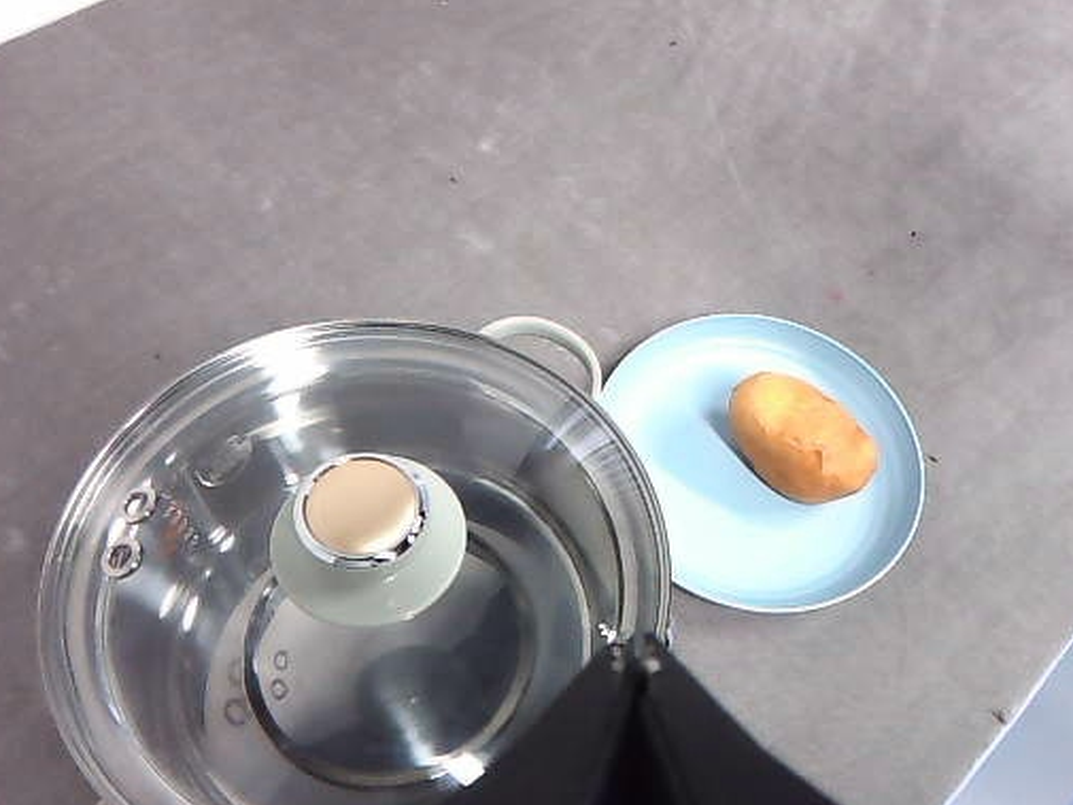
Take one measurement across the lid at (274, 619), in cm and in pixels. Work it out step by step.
Real size ≈ 24.2 cm
Edge pixels: (83, 768), (572, 389)
Size in the image = sqrt((572 - 83)^2 + (768 - 389)^2) = 619 px
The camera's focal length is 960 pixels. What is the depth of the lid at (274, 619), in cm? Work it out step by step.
Depth = focal length * real size / size in the image = 960 * 24.2 / 619 = 37.5 cm
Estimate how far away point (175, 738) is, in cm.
38.8
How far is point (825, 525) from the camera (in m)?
0.57
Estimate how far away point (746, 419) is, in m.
0.56
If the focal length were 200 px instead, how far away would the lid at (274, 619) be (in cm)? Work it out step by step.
Depth = focal length * real size / size in the image = 200 * 24.2 / 619 = 7.8 cm
